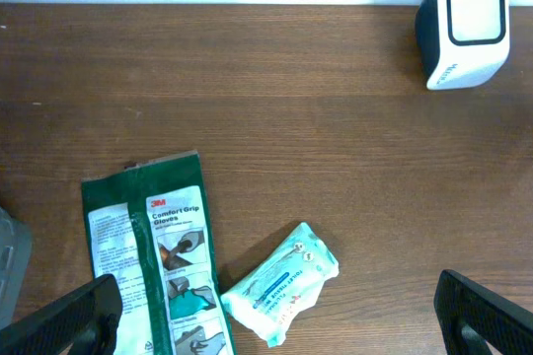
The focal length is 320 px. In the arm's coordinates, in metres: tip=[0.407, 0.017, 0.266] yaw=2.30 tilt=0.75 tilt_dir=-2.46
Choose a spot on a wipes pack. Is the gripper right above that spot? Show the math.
Wipes pack: pixel (277, 291)
Where the gripper would land: (268, 278)
Gap right in the image: about 0.010 m
Gap up in the image: about -0.013 m
Image right, in the arm's axes = (cos(yaw), sin(yaw)) = (cos(2.30), sin(2.30)) = (-0.666, 0.746)
Image up, in the arm's axes = (-sin(yaw), cos(yaw)) = (-0.746, -0.666)
Move = gap right * image right + gap up * image up = 0.010 * (-0.666, 0.746) + (-0.013) * (-0.746, -0.666) = (0.003, 0.016) m
New position = tip + move = (0.407, 0.017) + (0.003, 0.016) = (0.410, 0.033) m
Length of the move = sqrt(0.003^2 + 0.016^2) = 0.016 m
Lined up (within 0.02 m)? 0.016 < 0.02, so yes
